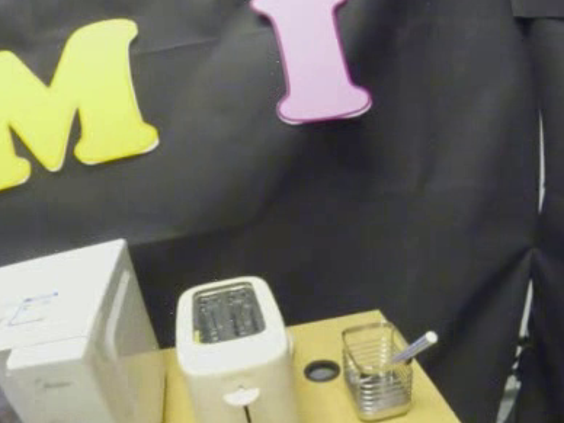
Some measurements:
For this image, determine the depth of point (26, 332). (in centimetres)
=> The camera is 38.5 centimetres from point (26, 332).
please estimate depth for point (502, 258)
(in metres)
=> It's 0.919 metres away.
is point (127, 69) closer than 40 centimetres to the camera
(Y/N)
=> N.
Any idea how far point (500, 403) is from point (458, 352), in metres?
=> About 0.298 metres, straight-line.
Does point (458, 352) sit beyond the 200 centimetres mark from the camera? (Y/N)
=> N.
